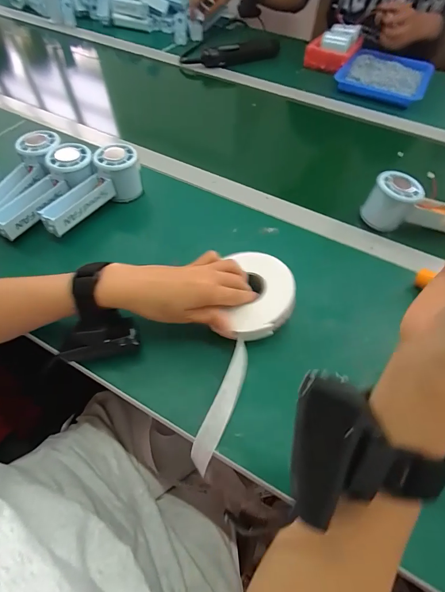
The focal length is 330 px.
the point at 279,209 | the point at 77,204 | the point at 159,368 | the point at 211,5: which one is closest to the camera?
the point at 159,368

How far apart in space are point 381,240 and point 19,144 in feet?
1.657

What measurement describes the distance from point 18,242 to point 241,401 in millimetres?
336

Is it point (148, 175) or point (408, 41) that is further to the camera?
point (408, 41)

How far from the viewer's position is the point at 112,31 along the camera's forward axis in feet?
2.757

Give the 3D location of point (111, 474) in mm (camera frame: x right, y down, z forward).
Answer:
(-136, 218, 414)

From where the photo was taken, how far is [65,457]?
409 millimetres

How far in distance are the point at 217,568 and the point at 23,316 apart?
0.374 metres

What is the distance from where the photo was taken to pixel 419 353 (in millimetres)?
176

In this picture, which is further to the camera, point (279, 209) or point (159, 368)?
point (279, 209)

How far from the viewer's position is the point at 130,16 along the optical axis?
83.2cm

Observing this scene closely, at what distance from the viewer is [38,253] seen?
42.6 cm

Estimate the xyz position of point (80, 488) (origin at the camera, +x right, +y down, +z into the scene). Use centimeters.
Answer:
(-16.1, 21.9, 38.4)

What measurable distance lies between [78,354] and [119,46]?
83.6cm

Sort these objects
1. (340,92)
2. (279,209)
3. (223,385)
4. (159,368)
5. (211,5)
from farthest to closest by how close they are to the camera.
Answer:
(211,5) > (340,92) > (279,209) > (159,368) > (223,385)

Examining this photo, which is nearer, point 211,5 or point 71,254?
point 71,254

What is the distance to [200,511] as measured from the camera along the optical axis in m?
0.457

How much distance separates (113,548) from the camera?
12.53 inches

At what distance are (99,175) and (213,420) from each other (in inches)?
13.38

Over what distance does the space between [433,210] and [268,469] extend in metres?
0.377

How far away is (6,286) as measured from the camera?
0.315 meters

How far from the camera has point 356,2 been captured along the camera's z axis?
2.815 ft

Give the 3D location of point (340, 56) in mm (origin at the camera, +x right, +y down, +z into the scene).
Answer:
(257, -522, 713)
